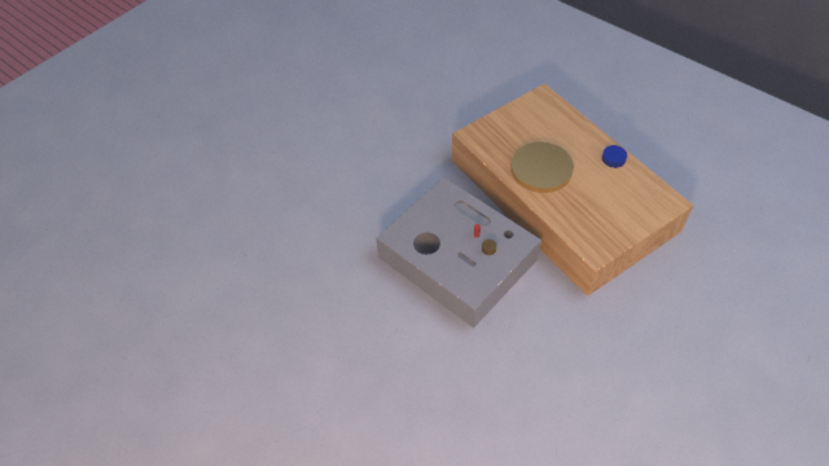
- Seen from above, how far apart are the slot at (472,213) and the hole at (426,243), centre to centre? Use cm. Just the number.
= 5.1
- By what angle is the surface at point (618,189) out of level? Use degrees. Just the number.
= 0
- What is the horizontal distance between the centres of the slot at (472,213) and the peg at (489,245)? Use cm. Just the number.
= 4.0
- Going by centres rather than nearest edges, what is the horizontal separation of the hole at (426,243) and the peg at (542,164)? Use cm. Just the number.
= 12.7
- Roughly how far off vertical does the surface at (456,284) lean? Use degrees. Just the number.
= 90
